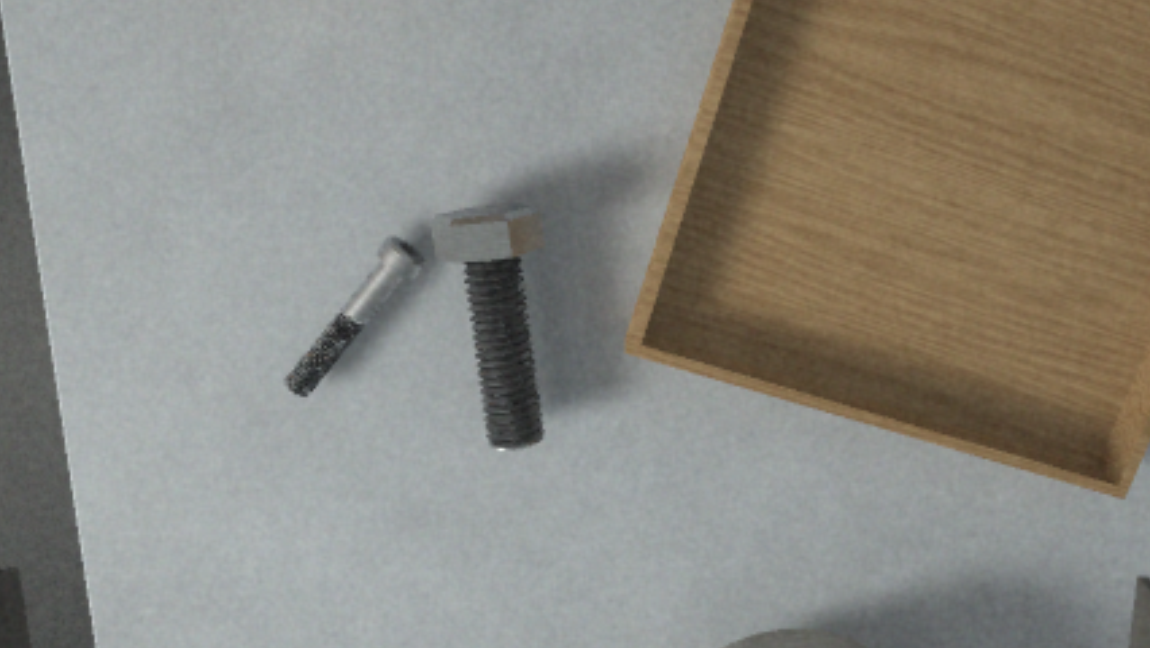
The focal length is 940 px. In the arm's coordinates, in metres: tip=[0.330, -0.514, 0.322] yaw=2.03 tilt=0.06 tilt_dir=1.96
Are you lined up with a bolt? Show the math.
Bolt: at (498, 311)
Spot straight below the gripper: (617, 238)
Gap right in the image ~ -0.039 m
Gap up in the image ~ -0.021 m
Image right, in the arm's axes = (cos(yaw), sin(yaw)) = (cos(2.03), sin(2.03)) = (-0.443, 0.896)
Image up, in the arm's axes = (-sin(yaw), cos(yaw)) = (-0.896, -0.443)
Move = gap right * image right + gap up * image up = -0.039 * (-0.443, 0.896) + (-0.021) * (-0.896, -0.443) = (0.036, -0.026) m
Target = tip + move = (0.330, -0.514) + (0.036, -0.026) = (0.366, -0.540) m
Length of the move = sqrt(0.036**2 + (-0.026)**2) = 0.044 m
Lined up (within 0.02 m)? 0.044 >= 0.02, so no
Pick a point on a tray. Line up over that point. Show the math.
Tray: at (970, 155)
Spot straight below the gripper: (617, 238)
Gap right in the image ~ 0.122 m
Gap up in the image ~ 0.029 m
Image right, in the arm's axes = (cos(yaw), sin(yaw)) = (cos(2.03), sin(2.03)) = (-0.443, 0.896)
Image up, in the arm's axes = (-sin(yaw), cos(yaw)) = (-0.896, -0.443)
Move = gap right * image right + gap up * image up = 0.122 * (-0.443, 0.896) + 0.029 * (-0.896, -0.443) = (-0.080, 0.096) m
Target = tip + move = (0.330, -0.514) + (-0.080, 0.096) = (0.250, -0.418) m
Length of the move = sqrt((-0.080)**2 + 0.096**2) = 0.125 m
Already lined up (within 0.02 m)? 0.125 >= 0.02, so no
